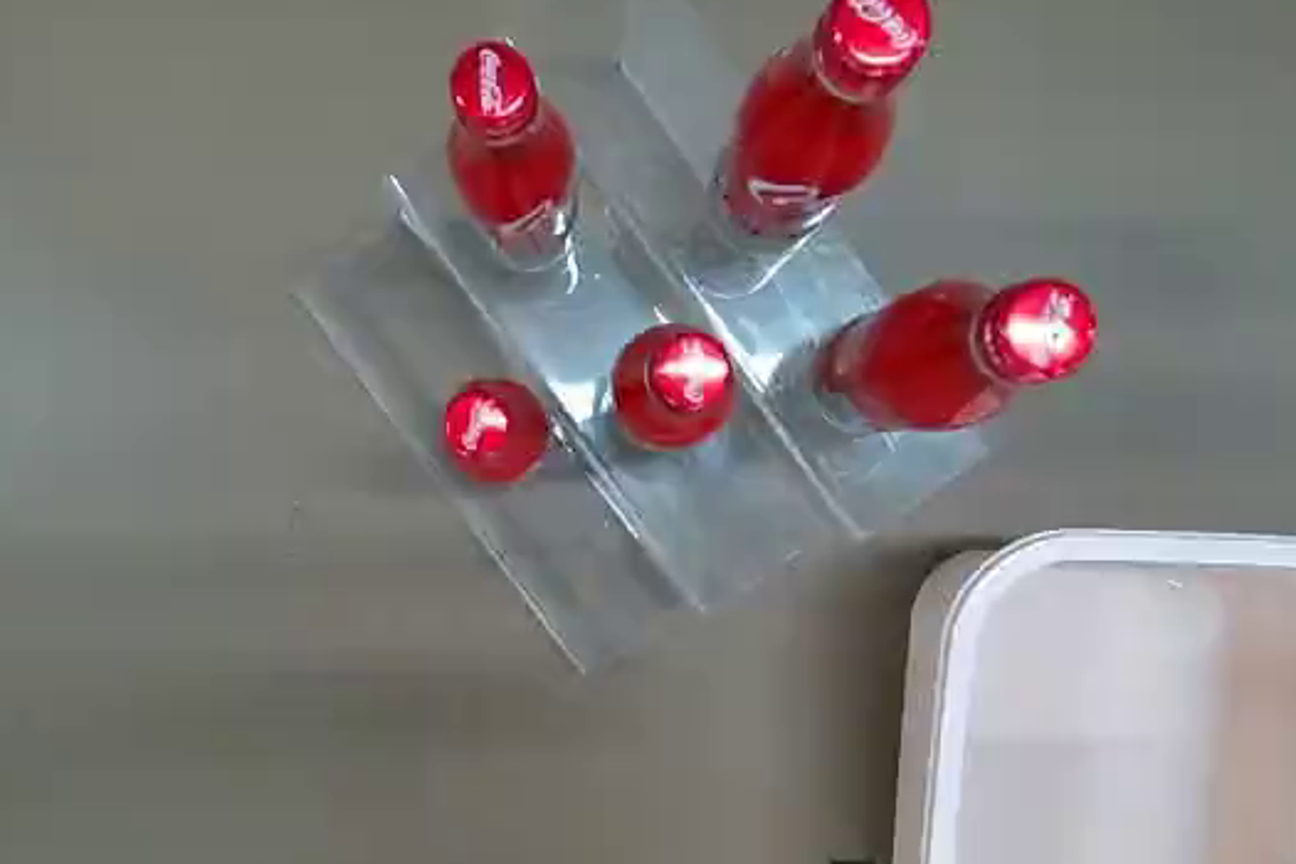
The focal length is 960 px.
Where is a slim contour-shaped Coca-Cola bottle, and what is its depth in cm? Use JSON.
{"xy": [815, 117], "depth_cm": 29.2}
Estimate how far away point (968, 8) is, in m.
0.564
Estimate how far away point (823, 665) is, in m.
0.603
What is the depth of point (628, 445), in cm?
50.7
